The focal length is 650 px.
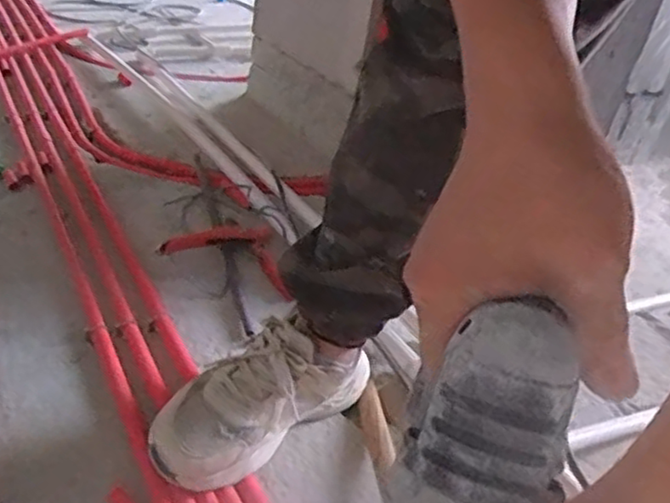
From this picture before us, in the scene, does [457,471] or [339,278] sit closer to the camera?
[457,471]

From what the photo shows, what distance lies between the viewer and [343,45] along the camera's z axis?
1.303 meters

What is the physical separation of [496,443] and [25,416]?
58.0 cm

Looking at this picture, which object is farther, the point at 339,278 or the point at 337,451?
the point at 337,451

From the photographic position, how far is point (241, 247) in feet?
3.306

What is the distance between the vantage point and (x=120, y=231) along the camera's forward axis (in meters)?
0.984

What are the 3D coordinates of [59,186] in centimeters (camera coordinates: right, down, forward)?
(-48.5, -11.4, 108.8)

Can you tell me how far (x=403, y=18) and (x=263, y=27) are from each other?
108.0cm

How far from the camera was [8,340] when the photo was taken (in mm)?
760

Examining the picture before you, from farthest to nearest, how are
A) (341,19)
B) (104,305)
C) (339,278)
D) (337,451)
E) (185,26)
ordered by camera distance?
(185,26) > (341,19) > (104,305) > (337,451) > (339,278)

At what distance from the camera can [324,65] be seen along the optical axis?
1.332m

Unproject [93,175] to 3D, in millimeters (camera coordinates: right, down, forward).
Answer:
(-438, -138, 1136)

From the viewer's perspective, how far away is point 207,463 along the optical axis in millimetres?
613

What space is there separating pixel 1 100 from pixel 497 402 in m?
1.419

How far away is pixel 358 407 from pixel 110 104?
1019 millimetres

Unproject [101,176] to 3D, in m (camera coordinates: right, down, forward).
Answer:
(-0.425, -0.137, 1.140)

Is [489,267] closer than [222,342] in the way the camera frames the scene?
Yes

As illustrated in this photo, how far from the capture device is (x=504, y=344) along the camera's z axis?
0.251m

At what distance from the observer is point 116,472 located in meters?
0.633

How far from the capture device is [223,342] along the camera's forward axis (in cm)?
84.2

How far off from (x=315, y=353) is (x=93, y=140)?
0.872 m

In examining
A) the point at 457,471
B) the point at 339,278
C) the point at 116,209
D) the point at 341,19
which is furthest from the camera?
the point at 341,19

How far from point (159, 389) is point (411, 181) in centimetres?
37.6
